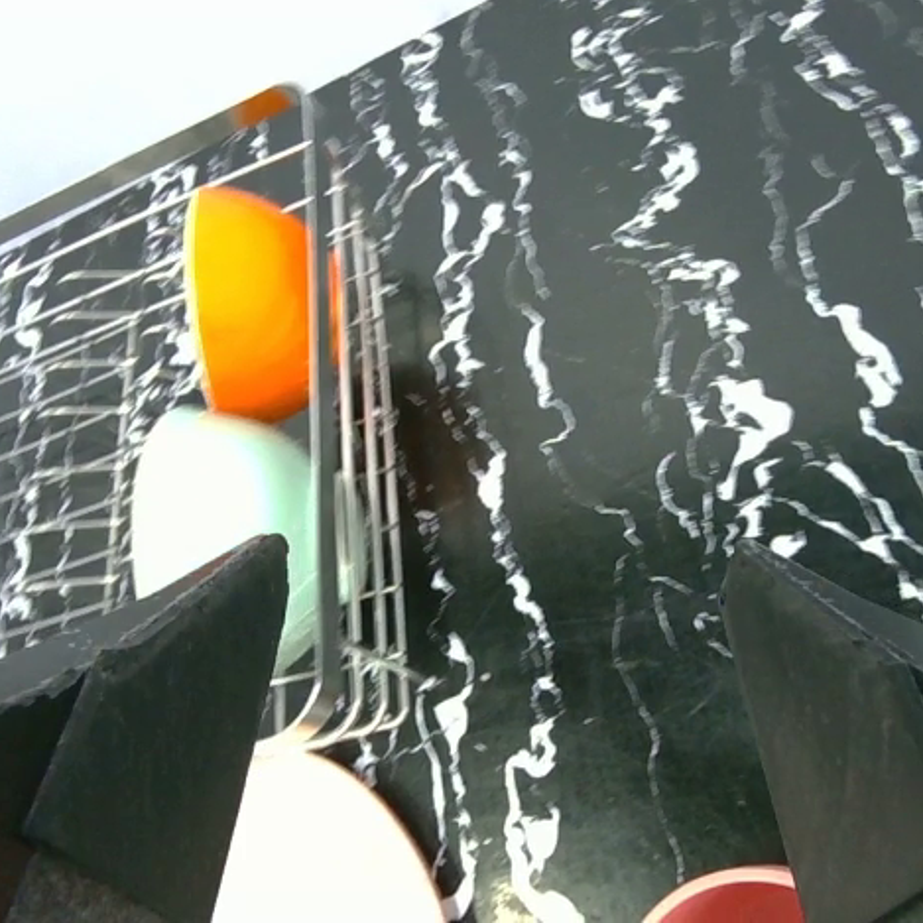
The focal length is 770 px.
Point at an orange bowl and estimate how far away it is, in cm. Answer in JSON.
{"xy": [246, 252], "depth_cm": 31.6}
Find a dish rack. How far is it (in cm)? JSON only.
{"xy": [32, 367], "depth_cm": 55.5}
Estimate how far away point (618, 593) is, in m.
0.332
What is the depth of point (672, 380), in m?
0.360
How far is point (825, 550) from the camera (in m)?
0.307
